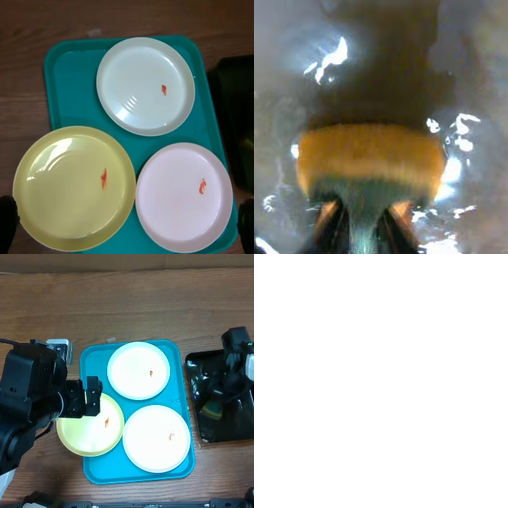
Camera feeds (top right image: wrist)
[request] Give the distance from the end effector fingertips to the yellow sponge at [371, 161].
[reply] about 1.0in
